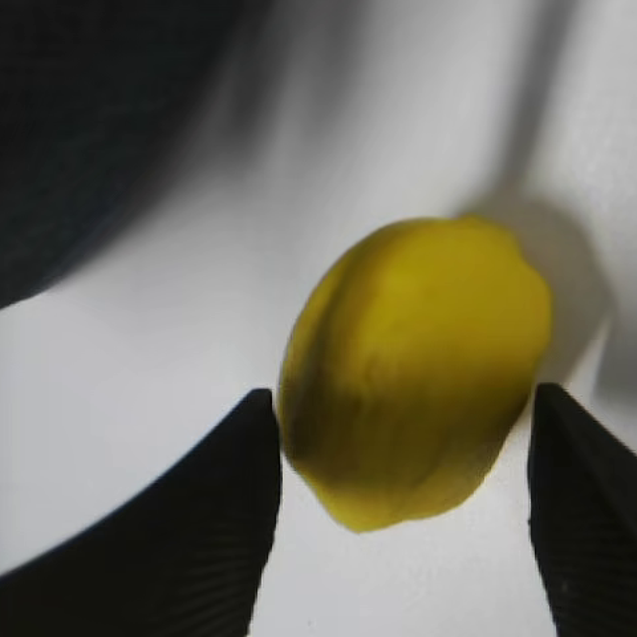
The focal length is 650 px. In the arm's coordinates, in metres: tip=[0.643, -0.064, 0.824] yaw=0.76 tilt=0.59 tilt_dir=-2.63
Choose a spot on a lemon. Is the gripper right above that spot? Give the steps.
Lemon: pixel (417, 366)
Where the gripper would land: (490, 359)
Offset right in the image ≈ 0.008 m (measured parallel to the ground, though from here the point appears left of the landing spot)
Offset up in the image ≈ 0.017 m
Image right, in the arm's axes = (cos(yaw), sin(yaw)) = (cos(0.76), sin(0.76)) = (0.725, 0.689)
Image up, in the arm's axes = (-sin(yaw), cos(yaw)) = (-0.689, 0.725)
Move = offset right * image right + offset up * image up = 0.008 * (0.725, 0.689) + 0.017 * (-0.689, 0.725) = (-0.006, 0.018) m
Goal = tip + move = (0.643, -0.064) + (-0.006, 0.018) = (0.637, -0.046) m
Length of the move = sqrt((-0.006)^2 + 0.018^2) = 0.019 m
Lined up (within 0.02 m)? 0.019 < 0.02, so yes
